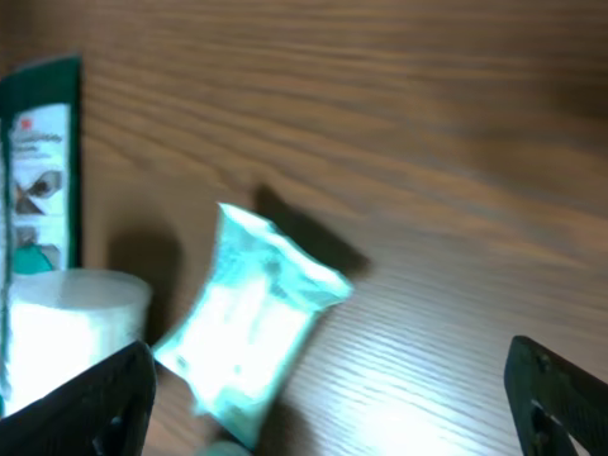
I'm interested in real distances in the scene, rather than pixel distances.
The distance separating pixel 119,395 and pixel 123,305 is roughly 19.0 cm.
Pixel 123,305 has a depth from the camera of 25.7 cm.
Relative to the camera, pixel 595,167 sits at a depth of 17.0 cm.
